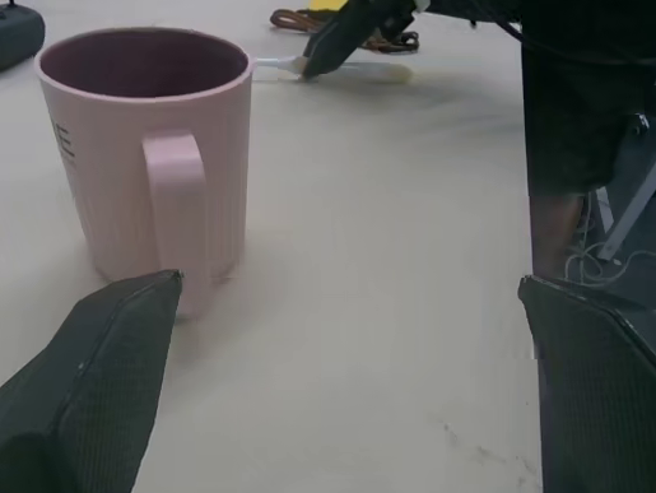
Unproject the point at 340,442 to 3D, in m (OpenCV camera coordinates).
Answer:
(0.004, 0.069, 0.175)

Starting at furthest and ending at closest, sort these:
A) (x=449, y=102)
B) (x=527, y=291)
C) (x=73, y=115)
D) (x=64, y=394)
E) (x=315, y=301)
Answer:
(x=449, y=102), (x=315, y=301), (x=73, y=115), (x=527, y=291), (x=64, y=394)

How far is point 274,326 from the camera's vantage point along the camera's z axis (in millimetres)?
211

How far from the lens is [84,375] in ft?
0.205

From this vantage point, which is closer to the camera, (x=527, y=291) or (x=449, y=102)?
(x=527, y=291)

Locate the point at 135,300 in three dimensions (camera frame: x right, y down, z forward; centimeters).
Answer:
(-3.0, 0.9, 7.9)

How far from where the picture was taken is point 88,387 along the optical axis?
0.063 meters

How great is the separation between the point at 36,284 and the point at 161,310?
0.513 feet

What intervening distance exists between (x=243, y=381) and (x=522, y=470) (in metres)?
0.106

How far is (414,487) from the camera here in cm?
16.7

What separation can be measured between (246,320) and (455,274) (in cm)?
10.8

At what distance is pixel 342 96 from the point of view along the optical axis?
1.338 feet

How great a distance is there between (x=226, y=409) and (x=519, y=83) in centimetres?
41.9

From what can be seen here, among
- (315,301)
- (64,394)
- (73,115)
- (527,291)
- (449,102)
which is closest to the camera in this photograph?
(64,394)

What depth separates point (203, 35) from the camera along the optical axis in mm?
208

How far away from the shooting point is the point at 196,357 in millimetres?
195

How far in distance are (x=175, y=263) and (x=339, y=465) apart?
88 mm

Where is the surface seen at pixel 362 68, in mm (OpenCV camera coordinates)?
(31, -161, 457)

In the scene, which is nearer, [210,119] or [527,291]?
[527,291]

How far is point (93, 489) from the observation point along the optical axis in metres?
0.064

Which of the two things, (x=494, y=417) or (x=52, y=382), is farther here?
(x=494, y=417)

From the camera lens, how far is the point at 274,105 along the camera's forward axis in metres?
0.381

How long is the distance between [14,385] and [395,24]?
396 millimetres
